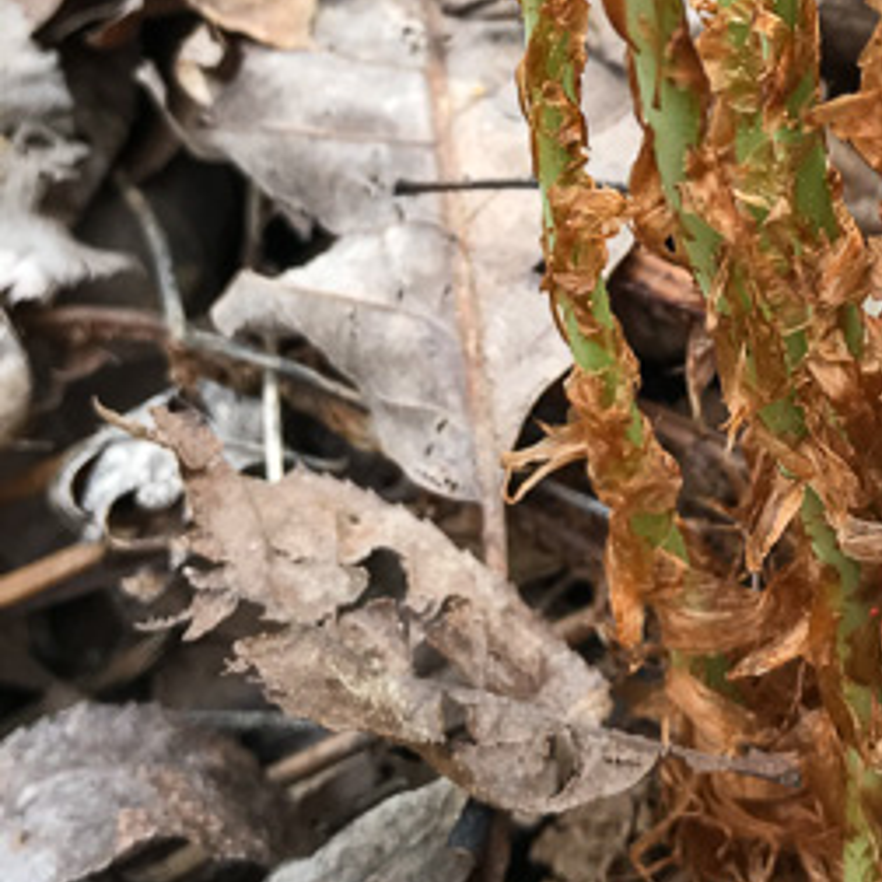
Operator: Is the curled dry leaf at (393, 645) further away from the camera than the decaying oak leaf at (414, 253)?
Robot: No
Operator: How much farther into the scene does the point at (19, 197) lie than the point at (736, 134)? Round it. Answer in a sentence.
Robot: It's 15 centimetres deeper.
Operator: please estimate depth for the point at (376, 131)
Round it. Tell me briefly.
Robot: Depth: 44 centimetres.
Operator: How far away does the point at (386, 299) sit from the point where this was shot? Round it. Tell me briefly.
Robot: Maybe 41 centimetres.
